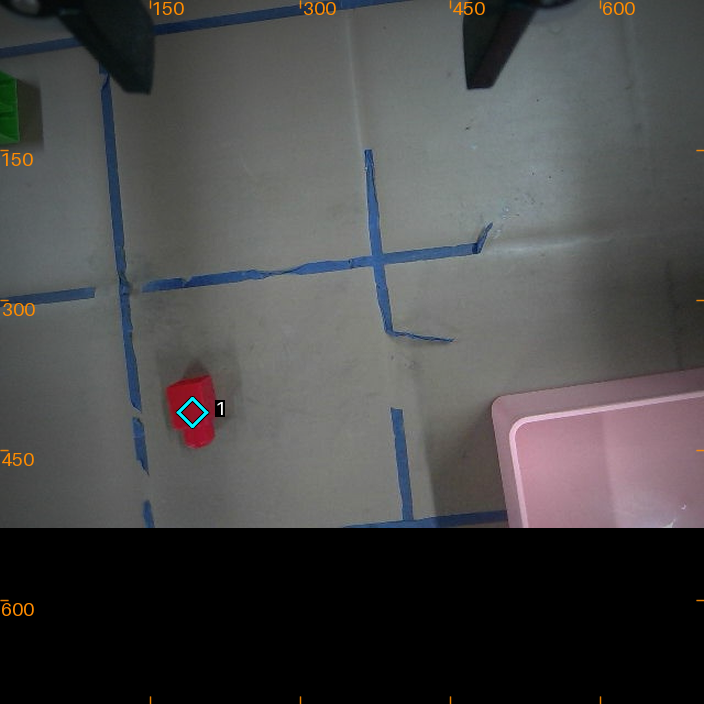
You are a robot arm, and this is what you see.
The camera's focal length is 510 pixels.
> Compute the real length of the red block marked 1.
6.1 cm.
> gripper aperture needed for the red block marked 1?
3.9 cm.
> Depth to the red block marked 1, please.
43.8 cm.
